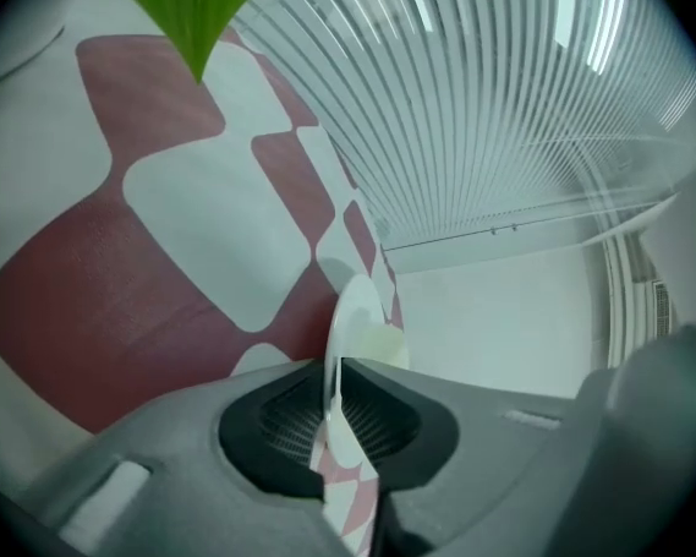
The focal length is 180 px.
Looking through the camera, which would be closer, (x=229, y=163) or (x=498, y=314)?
(x=229, y=163)

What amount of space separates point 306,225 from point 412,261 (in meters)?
1.25

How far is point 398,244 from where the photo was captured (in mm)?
849

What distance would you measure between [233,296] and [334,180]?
6.36 inches

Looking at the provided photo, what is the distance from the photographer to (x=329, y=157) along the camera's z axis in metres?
0.18

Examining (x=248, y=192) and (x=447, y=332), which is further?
(x=447, y=332)

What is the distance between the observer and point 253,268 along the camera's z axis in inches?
3.30

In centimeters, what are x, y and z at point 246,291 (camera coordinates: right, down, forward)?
(-4.7, 0.7, 7.8)

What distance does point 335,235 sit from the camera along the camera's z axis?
16.5 centimetres

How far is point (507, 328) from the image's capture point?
1.47 meters

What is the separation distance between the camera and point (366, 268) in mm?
219

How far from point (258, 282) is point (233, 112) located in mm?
99

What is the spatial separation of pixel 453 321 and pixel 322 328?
1.98 metres

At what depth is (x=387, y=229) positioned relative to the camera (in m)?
0.69

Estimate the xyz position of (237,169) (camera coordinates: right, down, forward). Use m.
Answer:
(-0.057, -0.057, 0.078)

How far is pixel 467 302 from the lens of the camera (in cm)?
165.2

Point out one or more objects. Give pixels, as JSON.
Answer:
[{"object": "plate", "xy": [355, 320]}]

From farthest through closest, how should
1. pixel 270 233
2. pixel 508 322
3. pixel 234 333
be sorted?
pixel 508 322 > pixel 270 233 > pixel 234 333
